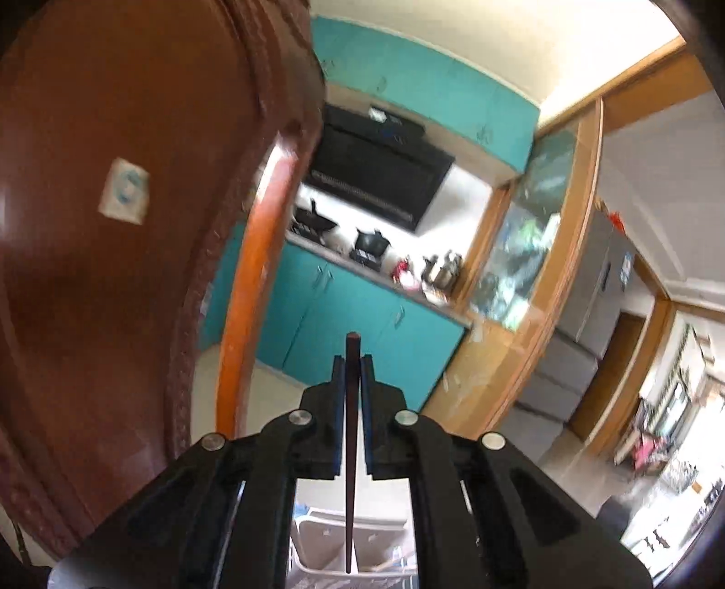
What's the depth to the point at (x=489, y=303), in feet? Answer in a sentence.
Answer: The point at (x=489, y=303) sits about 4.8 feet away.
From where the camera stands, is the point at (x=490, y=205) or the point at (x=251, y=306) closer? Answer in a sentence.
Answer: The point at (x=251, y=306) is the nearer one.
Estimate depth: the point at (x=244, y=101). (Unit: feet) Tell me briefly.
Answer: Roughly 0.4 feet from the viewpoint.
